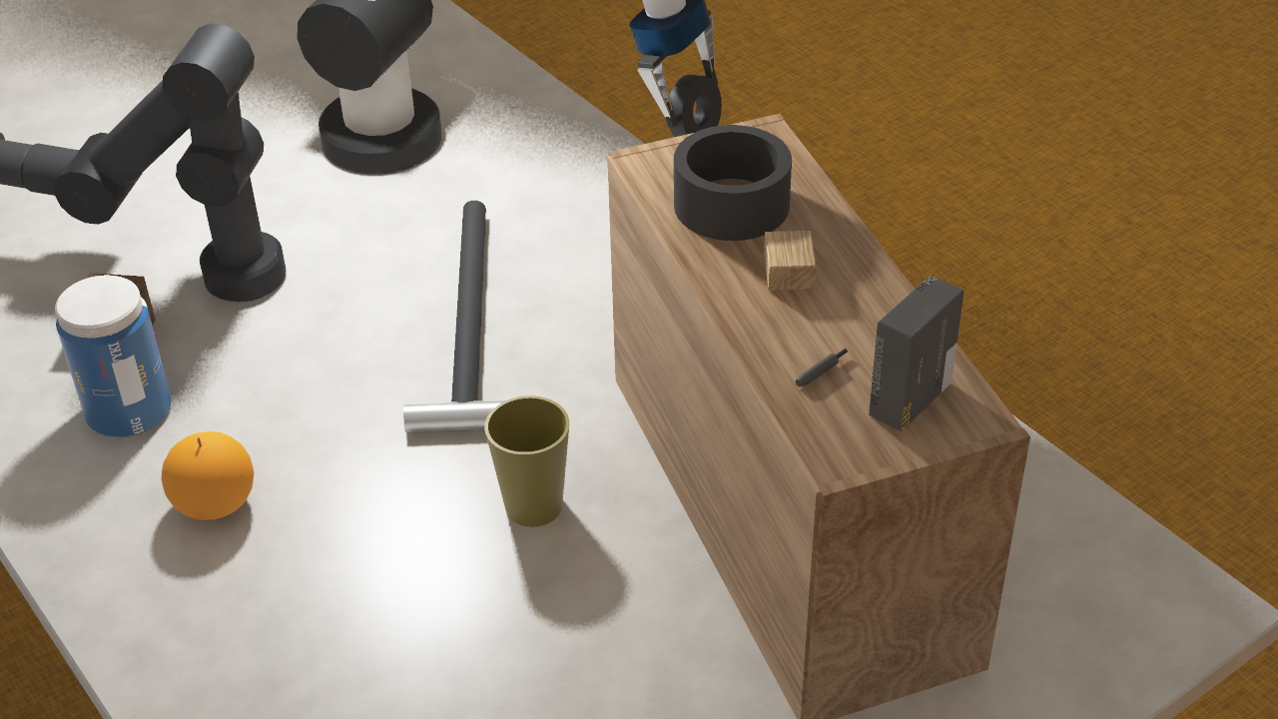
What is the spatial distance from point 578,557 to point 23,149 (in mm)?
729

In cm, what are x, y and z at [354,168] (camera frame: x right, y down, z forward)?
(-31.8, -21.4, 196.1)

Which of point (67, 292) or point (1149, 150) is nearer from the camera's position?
point (67, 292)

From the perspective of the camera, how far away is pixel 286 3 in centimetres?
225.2

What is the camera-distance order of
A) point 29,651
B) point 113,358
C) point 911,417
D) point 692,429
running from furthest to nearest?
point 29,651 > point 113,358 > point 692,429 > point 911,417

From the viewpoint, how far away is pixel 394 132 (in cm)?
196.6

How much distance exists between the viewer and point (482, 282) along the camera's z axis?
70.72 inches

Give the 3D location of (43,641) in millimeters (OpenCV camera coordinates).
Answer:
(-797, 378, 2344)

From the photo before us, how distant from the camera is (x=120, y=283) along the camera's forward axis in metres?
1.61

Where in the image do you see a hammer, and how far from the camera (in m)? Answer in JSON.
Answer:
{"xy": [465, 342], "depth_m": 1.709}

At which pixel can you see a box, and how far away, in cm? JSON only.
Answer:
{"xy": [915, 352], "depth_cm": 121.7}

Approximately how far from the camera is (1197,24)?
136.46 inches

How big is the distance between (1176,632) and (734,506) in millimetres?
387

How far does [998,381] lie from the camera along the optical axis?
2.69 metres

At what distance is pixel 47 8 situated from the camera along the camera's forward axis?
225.4 cm

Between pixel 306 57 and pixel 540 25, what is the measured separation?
5.420 feet

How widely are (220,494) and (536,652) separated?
31.7 centimetres

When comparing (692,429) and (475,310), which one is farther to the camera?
(475,310)

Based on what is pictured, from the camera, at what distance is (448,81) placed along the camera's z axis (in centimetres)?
210.7
